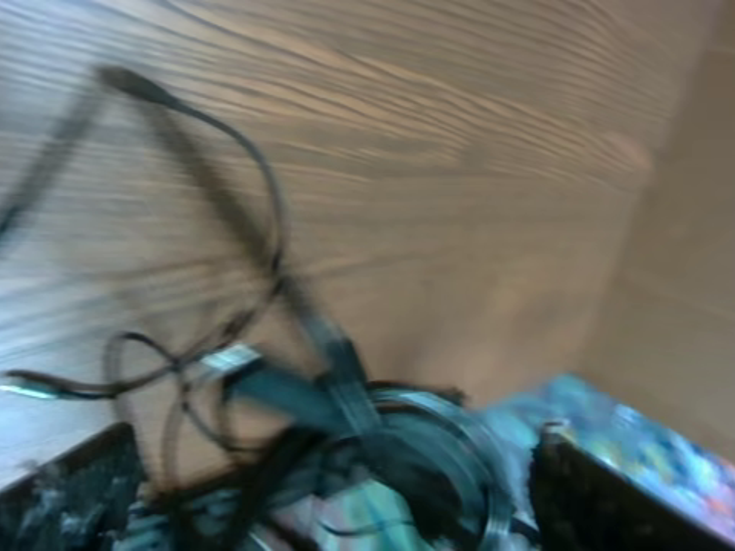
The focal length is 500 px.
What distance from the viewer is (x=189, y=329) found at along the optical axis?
36.4 centimetres

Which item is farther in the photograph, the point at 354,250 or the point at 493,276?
the point at 493,276

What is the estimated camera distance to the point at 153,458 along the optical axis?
387mm

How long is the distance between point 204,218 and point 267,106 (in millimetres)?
88

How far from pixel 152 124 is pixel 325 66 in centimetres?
13.2

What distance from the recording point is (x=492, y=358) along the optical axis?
726 mm

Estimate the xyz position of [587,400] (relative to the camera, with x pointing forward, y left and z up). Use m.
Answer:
(1.000, -0.432, -0.246)

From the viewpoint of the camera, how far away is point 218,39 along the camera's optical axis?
29.7 centimetres

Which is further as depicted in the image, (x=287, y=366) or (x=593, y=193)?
(x=593, y=193)

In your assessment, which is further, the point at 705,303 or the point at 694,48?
the point at 705,303

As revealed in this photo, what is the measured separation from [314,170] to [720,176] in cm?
73.3

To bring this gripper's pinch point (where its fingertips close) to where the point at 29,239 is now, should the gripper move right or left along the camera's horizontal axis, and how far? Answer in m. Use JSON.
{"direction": "left", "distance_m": 0.184}

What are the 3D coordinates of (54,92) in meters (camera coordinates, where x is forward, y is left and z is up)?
(0.250, 0.164, 0.096)

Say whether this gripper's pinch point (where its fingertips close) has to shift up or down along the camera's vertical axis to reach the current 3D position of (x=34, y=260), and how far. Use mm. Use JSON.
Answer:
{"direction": "up", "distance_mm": 42}

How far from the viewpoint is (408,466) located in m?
0.488

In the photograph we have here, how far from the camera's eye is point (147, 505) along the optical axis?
39.4 cm

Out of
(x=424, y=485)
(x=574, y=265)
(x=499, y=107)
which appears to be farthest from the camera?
(x=574, y=265)

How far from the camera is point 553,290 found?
2.543 ft

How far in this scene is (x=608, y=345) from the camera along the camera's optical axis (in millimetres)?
946

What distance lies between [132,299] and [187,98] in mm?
135

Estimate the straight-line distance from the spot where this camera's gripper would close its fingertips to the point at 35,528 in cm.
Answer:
5.0

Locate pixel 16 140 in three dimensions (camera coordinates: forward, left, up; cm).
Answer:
(24.7, 18.2, 7.0)

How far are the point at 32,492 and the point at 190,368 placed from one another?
0.329 metres

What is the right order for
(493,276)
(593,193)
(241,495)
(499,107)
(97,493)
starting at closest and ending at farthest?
(97,493) < (241,495) < (499,107) < (493,276) < (593,193)

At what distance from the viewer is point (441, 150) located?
477mm

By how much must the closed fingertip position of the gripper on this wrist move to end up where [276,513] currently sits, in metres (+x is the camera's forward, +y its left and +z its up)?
(0.388, 0.084, -0.200)

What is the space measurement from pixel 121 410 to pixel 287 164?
21.6 centimetres
